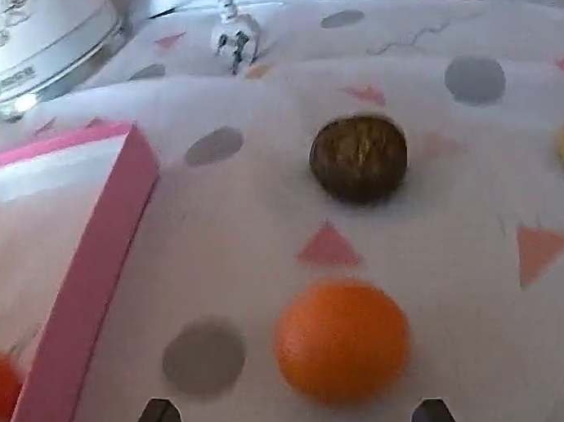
If the orange @ 344,336 were moved to exactly where the dark brown fruit @ 357,155 is, would it look bigger in the photo?

no

For a time-of-flight sensor at the lens, would the orange @ 344,336 or the dark brown fruit @ 357,155 return its echo later? Answer the orange @ 344,336 or the dark brown fruit @ 357,155.

the dark brown fruit

If the image is covered over from the top downward, is the dark brown fruit @ 357,155 hidden before the orange @ 344,336?

yes

Does a band rising from the image's bottom edge touch the orange @ 344,336 before it touches the dark brown fruit @ 357,155?

yes

